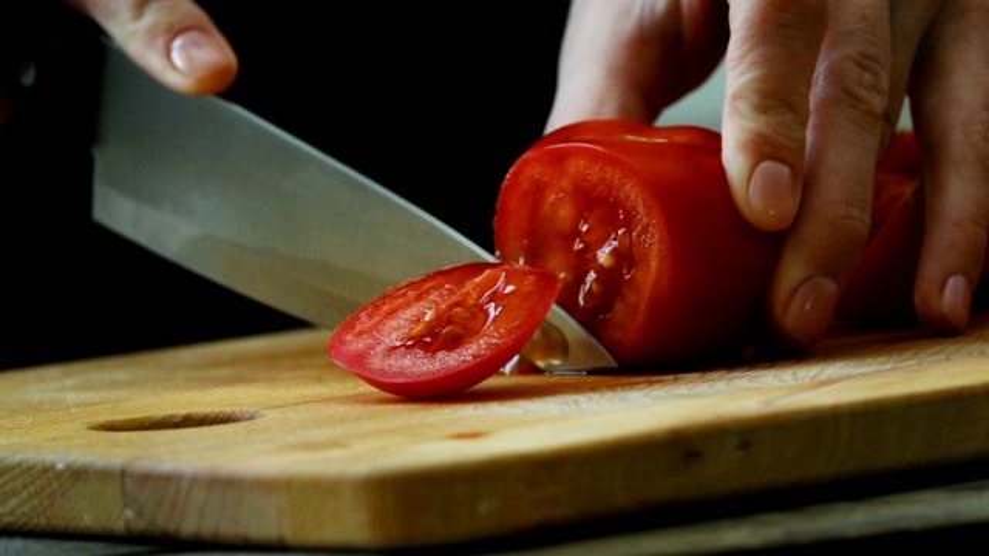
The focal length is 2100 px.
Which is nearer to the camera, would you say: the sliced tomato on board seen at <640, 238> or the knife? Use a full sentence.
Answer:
In the depth comparison of the sliced tomato on board seen at <640, 238> and the knife, the closer one is the sliced tomato on board.
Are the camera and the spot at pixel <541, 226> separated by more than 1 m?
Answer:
nope
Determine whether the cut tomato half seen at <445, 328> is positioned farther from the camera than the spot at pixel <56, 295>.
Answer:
nope
